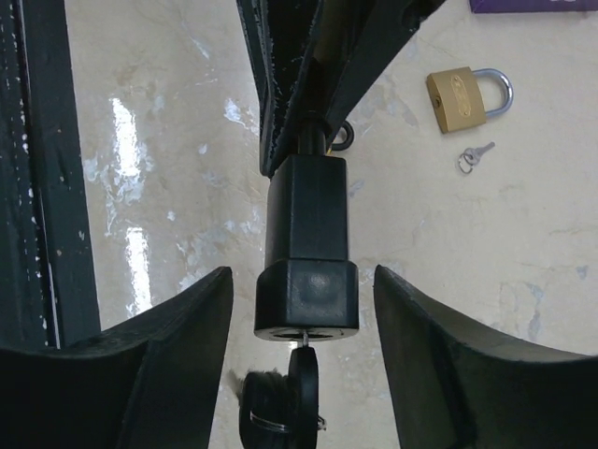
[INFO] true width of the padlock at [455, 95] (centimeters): 6.5
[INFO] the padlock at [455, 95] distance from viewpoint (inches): 15.5
